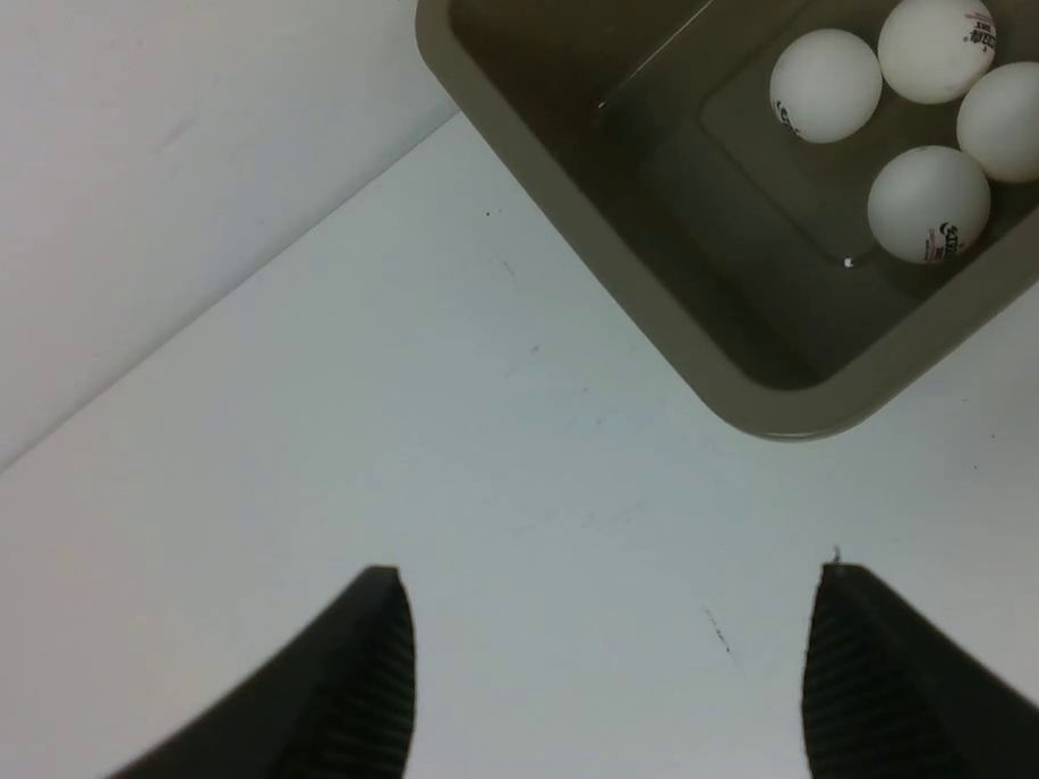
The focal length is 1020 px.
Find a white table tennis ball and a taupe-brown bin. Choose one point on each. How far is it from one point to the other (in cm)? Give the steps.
White table tennis ball: at (936, 37), depth ≈ 35.3 cm
Taupe-brown bin: at (598, 60), depth ≈ 40.9 cm
Offset across the image ≈ 11.5 cm
Depth offset = 40.9 − 35.3 = 5.6 cm
Total distance = √(offset across the image² + depth offset²) = √(11.5² + 5.6²) = 12.8 cm
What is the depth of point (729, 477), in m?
0.375
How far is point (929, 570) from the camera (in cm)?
34.4
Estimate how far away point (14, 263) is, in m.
0.394
